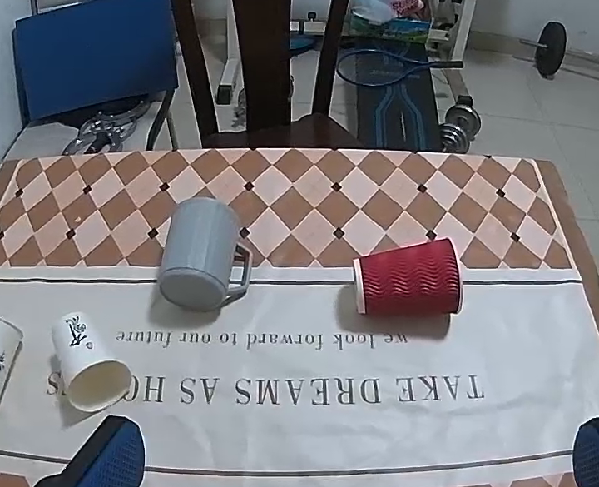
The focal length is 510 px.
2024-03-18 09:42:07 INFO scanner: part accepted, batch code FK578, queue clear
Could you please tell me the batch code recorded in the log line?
FK578
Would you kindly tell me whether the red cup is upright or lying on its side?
Lying on its side
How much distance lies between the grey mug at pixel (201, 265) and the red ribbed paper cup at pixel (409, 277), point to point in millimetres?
Approximately 225 millimetres.
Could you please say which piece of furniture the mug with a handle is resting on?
The table
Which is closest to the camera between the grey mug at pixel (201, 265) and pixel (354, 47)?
The grey mug at pixel (201, 265).
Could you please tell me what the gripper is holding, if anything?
Nothing
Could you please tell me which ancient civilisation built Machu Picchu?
The Inca
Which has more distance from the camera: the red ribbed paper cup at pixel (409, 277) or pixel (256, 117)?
Pixel (256, 117).
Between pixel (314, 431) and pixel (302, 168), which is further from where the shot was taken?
Pixel (302, 168).
